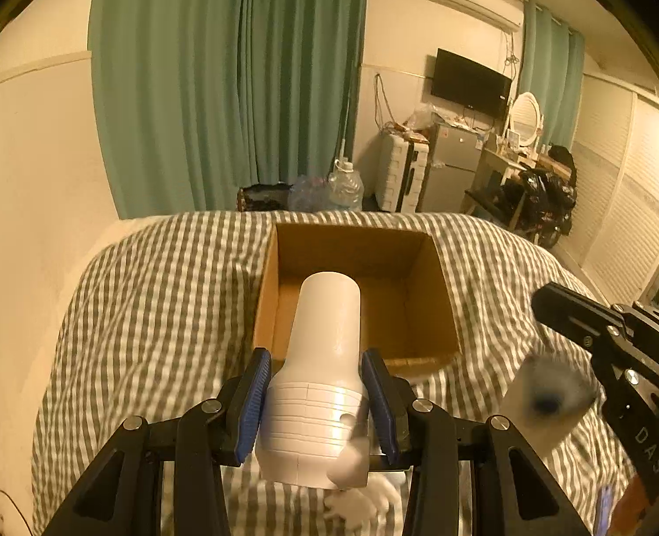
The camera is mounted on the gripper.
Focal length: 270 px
For the log: distance between the surface at 290,237 and the checked bedspread at 149,310? Answer in mm.
221

how far apart the cardboard box at 430,302 and the white bottle at 321,359
Answer in mm.
273

Please determine how far apart the surface at 512,328 and the surface at 220,288 are. Answer in mm.
443

The surface at 334,340 and the checked bedspread at 149,310: which of them is farther from the lens?
checked bedspread at 149,310

Can you measure the surface at 245,242 to the surface at 411,320? Answer in mm.
276

camera-to-surface at 245,242 minus camera-to-white bottle at 321,359? Answer in mm.
310

The cardboard box at 430,302 is how far from the camera? Answer in mm.
335

